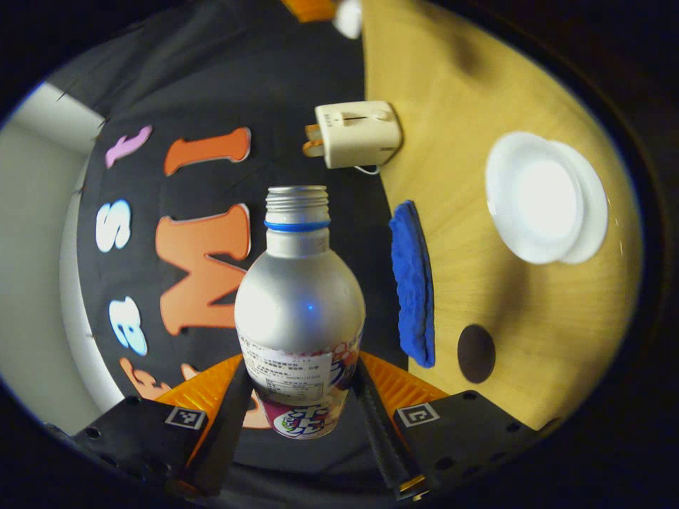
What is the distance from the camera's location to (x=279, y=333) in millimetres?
78

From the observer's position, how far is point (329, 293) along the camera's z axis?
0.282ft

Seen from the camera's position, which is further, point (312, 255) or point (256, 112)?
point (256, 112)

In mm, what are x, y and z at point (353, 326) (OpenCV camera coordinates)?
(7, 34, 91)

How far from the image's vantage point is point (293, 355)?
79 millimetres

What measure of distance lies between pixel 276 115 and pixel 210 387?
611 millimetres

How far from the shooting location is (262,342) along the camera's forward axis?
8.0cm

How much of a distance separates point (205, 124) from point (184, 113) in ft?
0.374

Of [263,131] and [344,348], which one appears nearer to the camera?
[344,348]

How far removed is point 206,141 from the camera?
0.422m

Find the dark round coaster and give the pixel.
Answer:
(475, 352)

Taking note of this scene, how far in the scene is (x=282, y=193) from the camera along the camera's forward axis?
0.082 meters

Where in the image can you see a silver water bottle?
(299, 304)

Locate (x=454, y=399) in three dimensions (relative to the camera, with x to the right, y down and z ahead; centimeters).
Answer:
(5.2, 6.6, 6.6)

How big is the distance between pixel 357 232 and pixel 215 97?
59.4 centimetres

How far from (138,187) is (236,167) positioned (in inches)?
11.83

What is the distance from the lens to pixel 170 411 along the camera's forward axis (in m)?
0.046

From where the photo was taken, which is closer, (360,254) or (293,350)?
(293,350)

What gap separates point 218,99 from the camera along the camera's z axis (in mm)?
423

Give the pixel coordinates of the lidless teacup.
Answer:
(533, 197)
